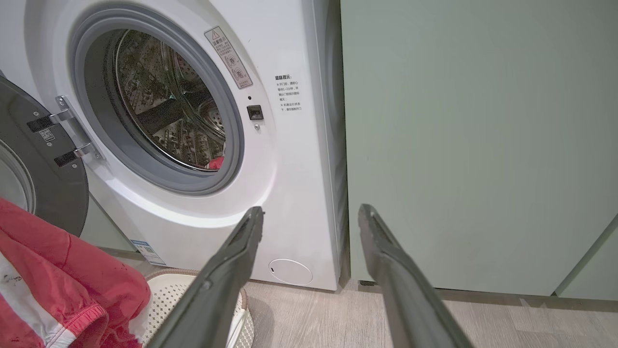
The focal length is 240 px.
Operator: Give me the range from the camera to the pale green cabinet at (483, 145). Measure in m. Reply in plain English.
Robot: The depth is 0.311 m.
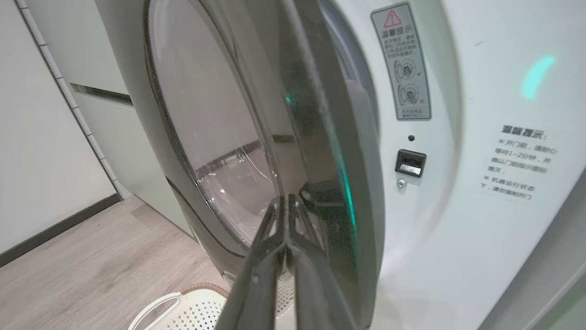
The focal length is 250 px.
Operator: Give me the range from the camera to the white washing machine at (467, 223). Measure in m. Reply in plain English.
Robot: The depth is 0.190 m.
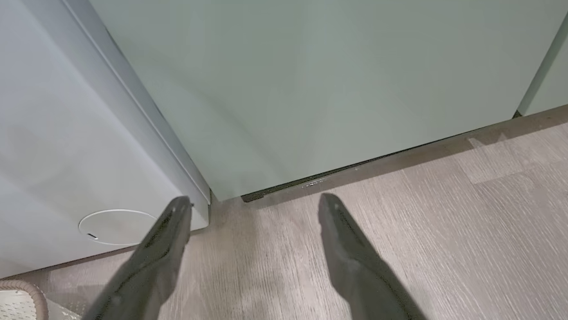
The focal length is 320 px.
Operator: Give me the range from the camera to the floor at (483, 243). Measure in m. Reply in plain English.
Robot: The depth is 0.435 m.
